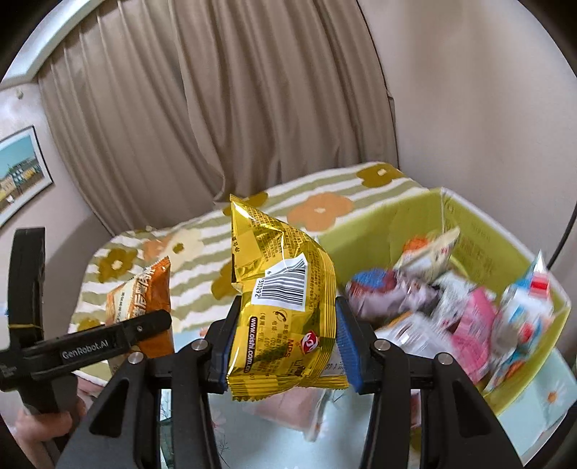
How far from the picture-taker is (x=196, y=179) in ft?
4.213

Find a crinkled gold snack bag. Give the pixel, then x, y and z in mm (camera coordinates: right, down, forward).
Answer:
[281, 307], at (-3, 26, 91)

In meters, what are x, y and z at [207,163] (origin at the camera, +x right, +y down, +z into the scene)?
(-0.505, -0.510, 1.251)

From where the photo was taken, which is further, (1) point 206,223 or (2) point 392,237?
(1) point 206,223

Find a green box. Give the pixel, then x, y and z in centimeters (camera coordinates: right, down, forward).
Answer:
(476, 231), at (28.3, -2.1, 24.4)

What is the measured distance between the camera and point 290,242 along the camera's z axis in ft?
0.386

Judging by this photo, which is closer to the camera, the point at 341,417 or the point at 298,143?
the point at 341,417

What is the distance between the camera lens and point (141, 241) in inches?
46.04

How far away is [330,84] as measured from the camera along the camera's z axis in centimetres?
103.7

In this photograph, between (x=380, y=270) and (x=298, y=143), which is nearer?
(x=380, y=270)

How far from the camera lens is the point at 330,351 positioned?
9.7cm

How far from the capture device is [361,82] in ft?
3.353

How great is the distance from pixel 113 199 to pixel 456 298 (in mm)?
1799

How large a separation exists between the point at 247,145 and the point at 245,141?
2.2 cm

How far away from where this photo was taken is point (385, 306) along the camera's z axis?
9.18 inches

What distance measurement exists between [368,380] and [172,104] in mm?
1494

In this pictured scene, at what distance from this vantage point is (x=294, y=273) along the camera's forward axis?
0.105 metres

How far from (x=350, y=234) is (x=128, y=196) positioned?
1617 millimetres

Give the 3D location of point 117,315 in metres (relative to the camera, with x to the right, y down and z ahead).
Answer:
(-0.145, 0.059, 0.139)
